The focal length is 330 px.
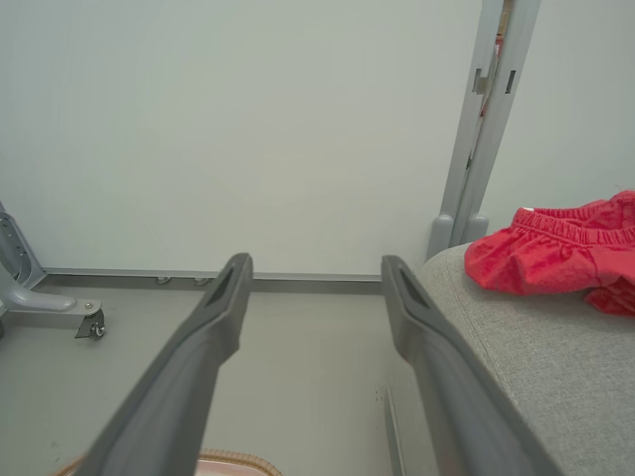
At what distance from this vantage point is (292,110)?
1.971 ft

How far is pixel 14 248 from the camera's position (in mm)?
742

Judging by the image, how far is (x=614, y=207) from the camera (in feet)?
0.991

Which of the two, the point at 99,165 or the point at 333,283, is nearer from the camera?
the point at 99,165

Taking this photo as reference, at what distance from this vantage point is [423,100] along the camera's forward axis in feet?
1.918

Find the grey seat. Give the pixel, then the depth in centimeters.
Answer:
(583, 383), 22.8 centimeters

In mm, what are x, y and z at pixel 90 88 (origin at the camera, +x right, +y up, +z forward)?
(-414, 274, 594)

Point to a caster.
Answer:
(92, 326)

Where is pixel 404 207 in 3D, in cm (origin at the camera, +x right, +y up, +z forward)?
(17.3, 5.9, 66.6)

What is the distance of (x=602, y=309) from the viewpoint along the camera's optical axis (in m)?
0.276

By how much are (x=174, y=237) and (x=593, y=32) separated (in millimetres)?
840

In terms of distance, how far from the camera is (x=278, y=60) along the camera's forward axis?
0.566m

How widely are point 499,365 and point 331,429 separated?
0.349 metres

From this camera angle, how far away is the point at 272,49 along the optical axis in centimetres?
55.9

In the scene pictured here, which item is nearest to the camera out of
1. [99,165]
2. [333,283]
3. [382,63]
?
[382,63]

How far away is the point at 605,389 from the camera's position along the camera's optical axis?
0.222 meters

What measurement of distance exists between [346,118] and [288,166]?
13.7 cm

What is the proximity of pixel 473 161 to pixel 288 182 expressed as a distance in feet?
1.137
